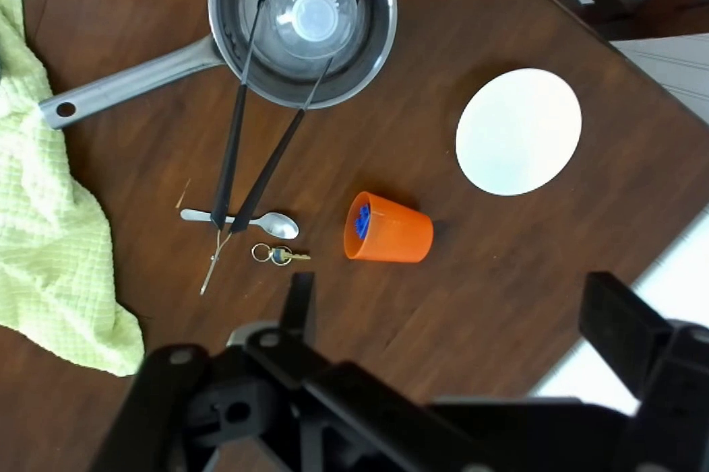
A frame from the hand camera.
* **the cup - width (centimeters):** 6.7
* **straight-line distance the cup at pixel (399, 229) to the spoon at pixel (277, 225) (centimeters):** 14.2
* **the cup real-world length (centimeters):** 10.3
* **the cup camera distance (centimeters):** 52.9
